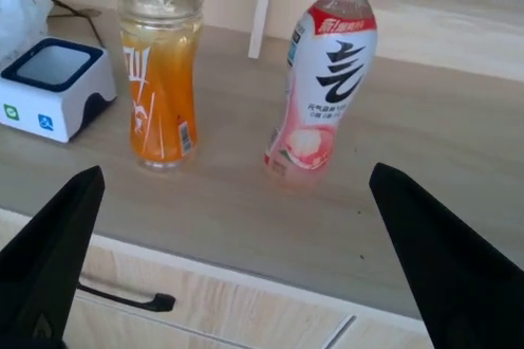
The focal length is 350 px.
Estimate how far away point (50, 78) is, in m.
0.38
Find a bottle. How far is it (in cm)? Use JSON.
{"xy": [334, 41], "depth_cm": 23.8}
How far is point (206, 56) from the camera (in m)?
0.57
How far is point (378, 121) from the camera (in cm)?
47.9
